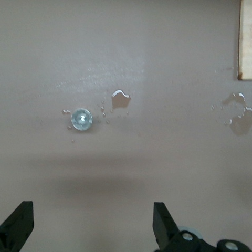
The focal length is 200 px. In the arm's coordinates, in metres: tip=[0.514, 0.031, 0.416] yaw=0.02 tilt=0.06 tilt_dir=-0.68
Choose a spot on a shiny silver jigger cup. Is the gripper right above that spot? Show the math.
Shiny silver jigger cup: pixel (81, 119)
Spot straight below the gripper: (97, 131)
Offset right in the picture ~ -0.043 m
Offset up in the picture ~ 0.035 m
Picture right, in the arm's axes = (cos(yaw), sin(yaw)) = (cos(0.02), sin(0.02)) = (1.000, 0.020)
Picture up, in the arm's axes = (-sin(yaw), cos(yaw)) = (-0.020, 1.000)
Move = offset right * picture right + offset up * picture up = -0.043 * (1.000, 0.020) + 0.035 * (-0.020, 1.000) = (-0.044, 0.034) m
New position = tip + move = (0.514, 0.031) + (-0.044, 0.034) = (0.470, 0.065) m
Length of the move = sqrt((-0.044)**2 + 0.034**2) = 0.056 m
Lined up (within 0.02 m)? 0.056 >= 0.02, so no
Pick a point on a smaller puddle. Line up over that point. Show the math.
Smaller puddle: pixel (120, 98)
Spot straight below the gripper: (97, 131)
Offset right in the picture ~ 0.069 m
Offset up in the picture ~ 0.093 m
Picture right, in the arm's axes = (cos(yaw), sin(yaw)) = (cos(0.02), sin(0.02)) = (1.000, 0.020)
Picture up, in the arm's axes = (-sin(yaw), cos(yaw)) = (-0.020, 1.000)
Move = offset right * picture right + offset up * picture up = 0.069 * (1.000, 0.020) + 0.093 * (-0.020, 1.000) = (0.067, 0.094) m
New position = tip + move = (0.514, 0.031) + (0.067, 0.094) = (0.581, 0.125) m
Length of the move = sqrt(0.067**2 + 0.094**2) = 0.115 m
Already lined up (within 0.02 m)? 0.115 >= 0.02, so no
